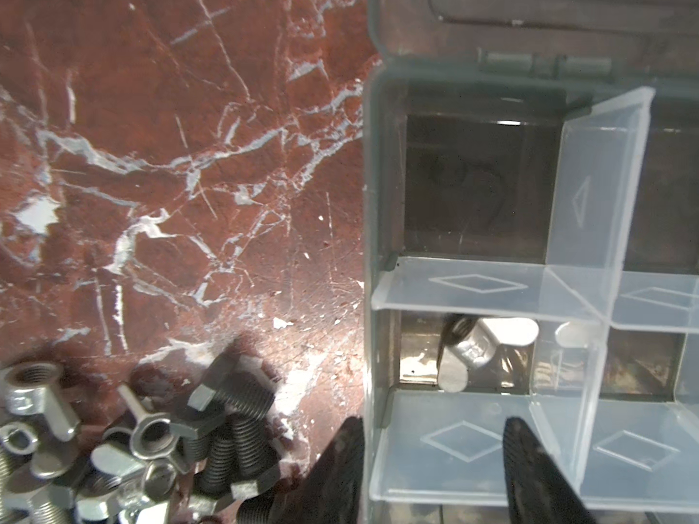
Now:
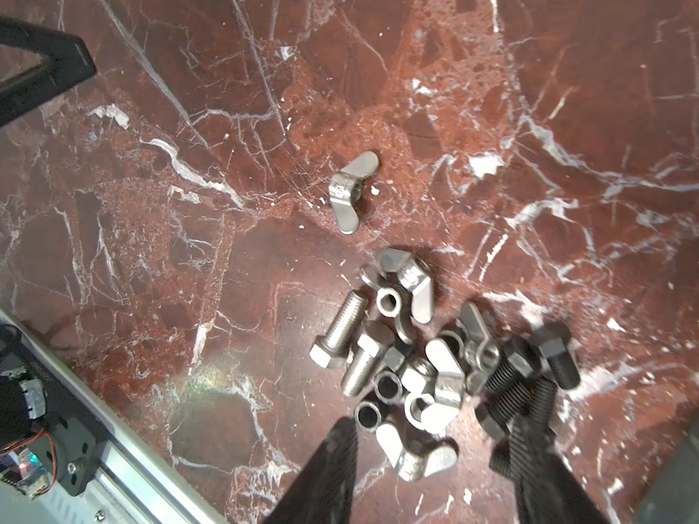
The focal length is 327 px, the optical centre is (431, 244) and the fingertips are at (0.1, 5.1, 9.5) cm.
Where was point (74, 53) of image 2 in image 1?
out of view
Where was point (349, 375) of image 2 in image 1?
out of view
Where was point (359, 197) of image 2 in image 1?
out of view
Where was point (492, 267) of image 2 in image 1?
[129, 328]
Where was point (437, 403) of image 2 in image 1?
[140, 510]
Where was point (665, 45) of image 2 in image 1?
out of view
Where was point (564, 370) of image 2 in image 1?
[241, 400]
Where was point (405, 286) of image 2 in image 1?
[21, 413]
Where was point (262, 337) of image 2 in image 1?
out of view
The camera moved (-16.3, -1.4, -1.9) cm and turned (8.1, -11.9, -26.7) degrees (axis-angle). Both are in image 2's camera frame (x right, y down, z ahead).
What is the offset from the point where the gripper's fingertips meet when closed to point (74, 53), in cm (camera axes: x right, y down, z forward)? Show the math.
In image 1: out of view, so can't triangulate
Depth by eye ≈ 14.6 cm
Right of the camera ≈ -16.0 cm
Down from the camera ≈ -8.0 cm
Offset = (right, down, depth) - fingertips = (-16.0, -8.0, 14.6) - (0.1, 5.1, 9.5) = (-16.1, -13.1, 5.1) cm
Would closing now pinch that exact spot? no
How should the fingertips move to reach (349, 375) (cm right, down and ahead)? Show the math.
In image 1: out of view, so can't triangulate
Depth by eye ≈ 22.3 cm
Right of the camera ≈ -5.6 cm
Down from the camera ≈ 8.3 cm
Offset = (right, down, depth) - fingertips = (-5.6, 8.3, 22.3) - (0.1, 5.1, 9.5) = (-5.7, 3.2, 12.8) cm
Would closing now pinch that exact spot? no
